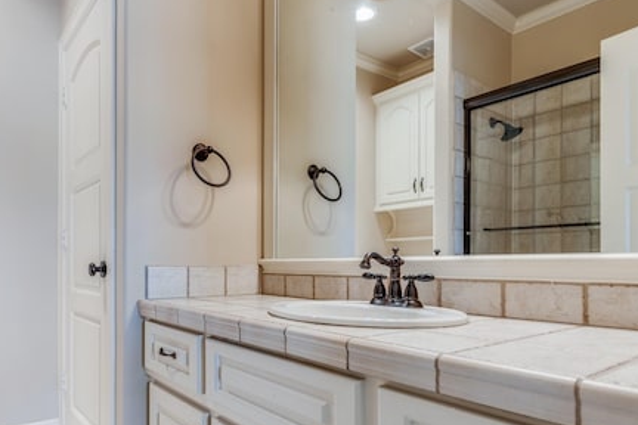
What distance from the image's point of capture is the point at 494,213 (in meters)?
1.23

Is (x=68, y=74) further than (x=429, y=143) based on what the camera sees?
Yes

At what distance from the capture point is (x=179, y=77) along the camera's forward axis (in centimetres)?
158

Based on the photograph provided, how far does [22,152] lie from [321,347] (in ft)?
6.56

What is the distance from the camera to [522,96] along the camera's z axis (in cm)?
121

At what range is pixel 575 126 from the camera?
1.13 meters

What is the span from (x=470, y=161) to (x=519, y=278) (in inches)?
14.4

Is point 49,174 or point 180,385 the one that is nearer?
point 180,385

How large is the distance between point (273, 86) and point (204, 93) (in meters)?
0.31

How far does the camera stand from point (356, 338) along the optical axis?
74 centimetres

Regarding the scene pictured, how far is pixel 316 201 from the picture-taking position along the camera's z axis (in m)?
1.74

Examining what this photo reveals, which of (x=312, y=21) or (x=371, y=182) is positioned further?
(x=312, y=21)

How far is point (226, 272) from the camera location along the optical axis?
1.66 m

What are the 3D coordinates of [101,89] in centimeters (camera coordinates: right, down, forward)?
(-83, -47, 164)

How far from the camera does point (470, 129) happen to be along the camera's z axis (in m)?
1.32

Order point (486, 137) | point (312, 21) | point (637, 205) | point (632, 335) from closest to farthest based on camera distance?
point (632, 335)
point (637, 205)
point (486, 137)
point (312, 21)

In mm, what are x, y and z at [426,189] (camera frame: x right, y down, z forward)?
(310, -65, 1384)

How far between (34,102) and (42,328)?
3.68 ft

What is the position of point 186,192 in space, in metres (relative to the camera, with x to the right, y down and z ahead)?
(-0.48, -0.07, 1.57)

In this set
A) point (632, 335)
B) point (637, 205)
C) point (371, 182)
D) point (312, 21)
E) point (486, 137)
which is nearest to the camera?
point (632, 335)

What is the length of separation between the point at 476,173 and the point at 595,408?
2.86ft

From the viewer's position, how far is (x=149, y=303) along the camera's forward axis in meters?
1.35

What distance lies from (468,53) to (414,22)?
0.78 feet
